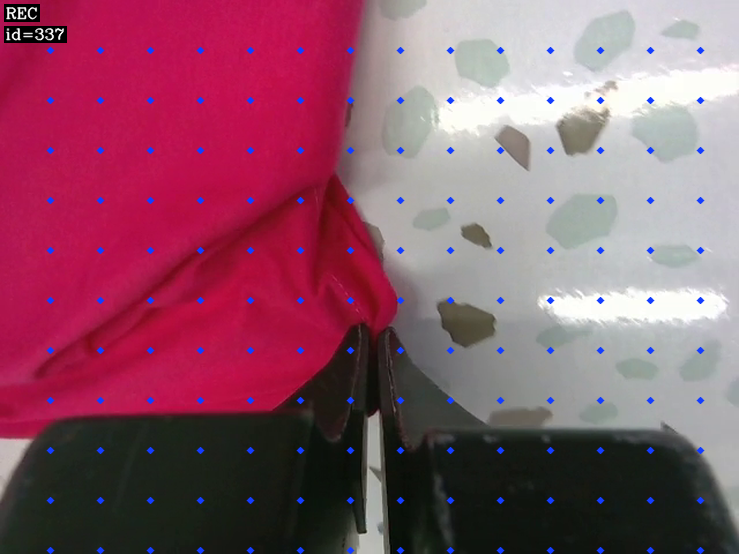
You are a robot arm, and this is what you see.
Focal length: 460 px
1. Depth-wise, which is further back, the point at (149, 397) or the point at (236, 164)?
The point at (149, 397)
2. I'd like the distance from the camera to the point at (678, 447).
About 3.2 cm
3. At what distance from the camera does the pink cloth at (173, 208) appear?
About 15.7 cm
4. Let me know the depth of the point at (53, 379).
About 18.5 cm
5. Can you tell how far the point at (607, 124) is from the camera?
About 12.4 cm
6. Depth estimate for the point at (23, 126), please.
About 16.5 cm
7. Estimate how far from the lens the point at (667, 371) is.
About 13.6 cm
